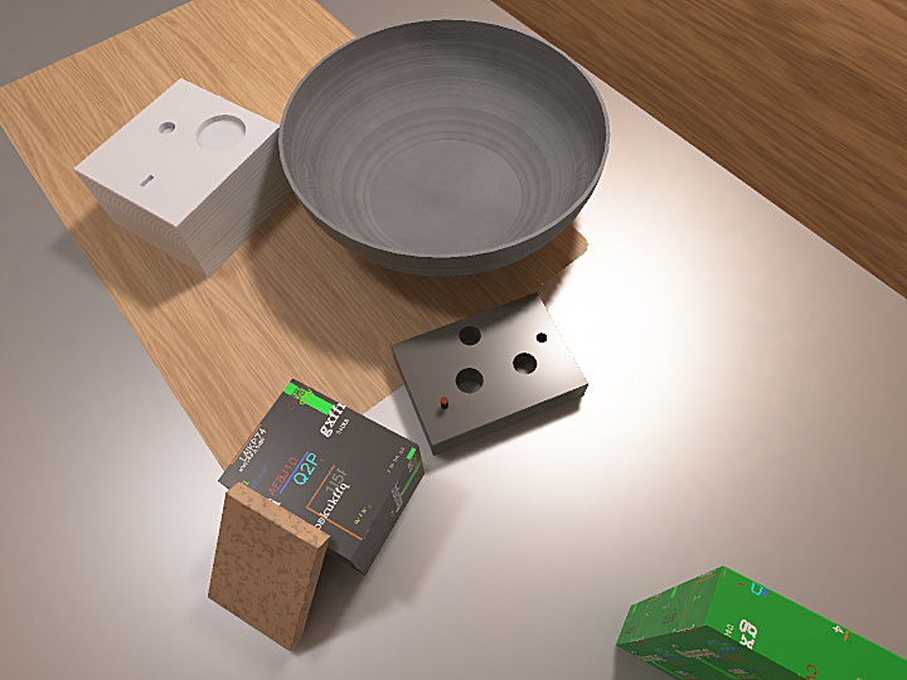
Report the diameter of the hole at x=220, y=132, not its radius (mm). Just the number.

38

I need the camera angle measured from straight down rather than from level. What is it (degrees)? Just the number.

28

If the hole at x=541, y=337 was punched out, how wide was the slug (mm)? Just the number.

8

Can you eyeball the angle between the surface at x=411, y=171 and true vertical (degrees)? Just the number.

90

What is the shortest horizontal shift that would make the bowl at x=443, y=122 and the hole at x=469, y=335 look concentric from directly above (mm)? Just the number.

146

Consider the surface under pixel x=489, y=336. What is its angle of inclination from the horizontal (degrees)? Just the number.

0

